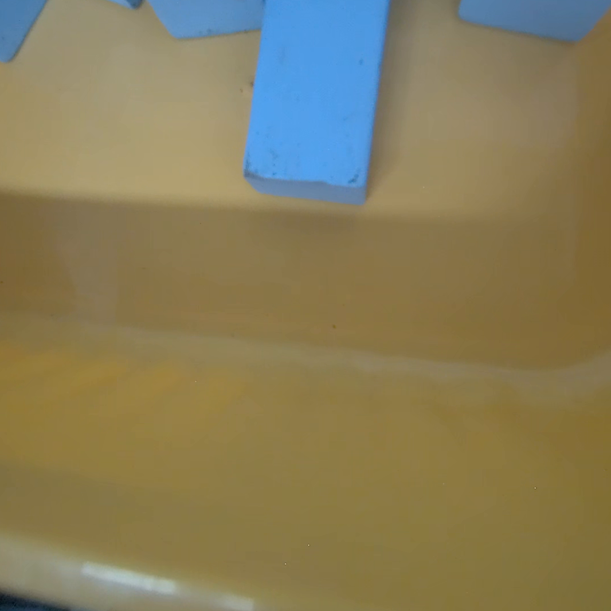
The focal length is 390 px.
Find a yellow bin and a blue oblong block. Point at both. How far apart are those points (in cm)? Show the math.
Yellow bin: pixel (473, 368), depth ≈ 9.2 cm
Blue oblong block: pixel (316, 81), depth ≈ 8.6 cm
Offset across the image ≈ 7.2 cm
Depth offset = 9.2 - 8.6 = 0.6 cm
Total distance = sqrt(offset across the image^2 + depth offset^2) = sqrt(7.2^2 + 0.6^2) = 7.2 cm
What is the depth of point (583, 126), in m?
0.092
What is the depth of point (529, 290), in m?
0.092
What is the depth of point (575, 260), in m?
0.091
